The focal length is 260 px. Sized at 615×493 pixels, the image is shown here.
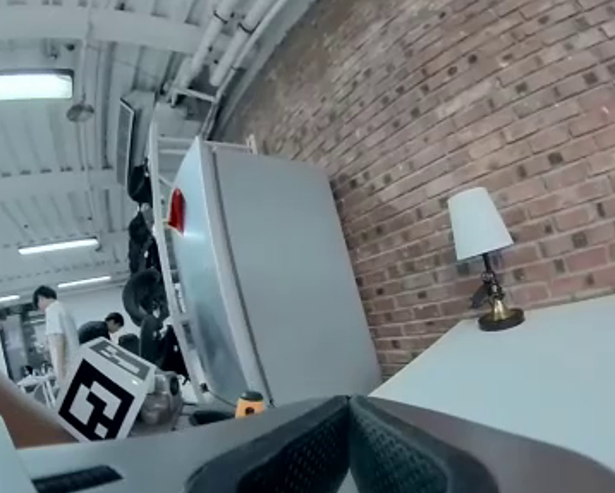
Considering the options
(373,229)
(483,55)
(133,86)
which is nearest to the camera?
(483,55)

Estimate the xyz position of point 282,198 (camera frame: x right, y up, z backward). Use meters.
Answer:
(-0.092, 0.174, -0.944)

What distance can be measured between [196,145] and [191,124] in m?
1.59

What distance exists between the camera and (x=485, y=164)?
67.8cm

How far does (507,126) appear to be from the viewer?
610mm

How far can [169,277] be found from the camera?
111.0 centimetres

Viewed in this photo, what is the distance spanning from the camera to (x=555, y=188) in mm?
522

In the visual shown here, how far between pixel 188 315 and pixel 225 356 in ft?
1.24

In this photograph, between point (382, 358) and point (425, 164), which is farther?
point (382, 358)

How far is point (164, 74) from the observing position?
1876mm

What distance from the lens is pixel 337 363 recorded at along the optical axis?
87.5 cm

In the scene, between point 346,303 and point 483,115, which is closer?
point 483,115

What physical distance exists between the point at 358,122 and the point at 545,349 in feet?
3.46

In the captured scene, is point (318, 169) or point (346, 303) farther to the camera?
point (318, 169)

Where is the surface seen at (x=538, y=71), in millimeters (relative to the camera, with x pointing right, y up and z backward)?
(654, 543, -507)

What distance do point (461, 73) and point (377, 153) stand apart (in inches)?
17.17

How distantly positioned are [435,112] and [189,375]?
1.42 m

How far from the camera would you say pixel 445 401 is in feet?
1.13

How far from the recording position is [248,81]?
182.4 centimetres

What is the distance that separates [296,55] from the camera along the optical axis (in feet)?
4.49

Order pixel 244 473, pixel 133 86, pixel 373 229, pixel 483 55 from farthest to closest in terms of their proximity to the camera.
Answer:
pixel 133 86 > pixel 373 229 > pixel 483 55 > pixel 244 473

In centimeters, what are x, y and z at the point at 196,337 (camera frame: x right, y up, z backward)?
(-45.1, -35.6, -98.5)

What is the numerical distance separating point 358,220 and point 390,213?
170 millimetres
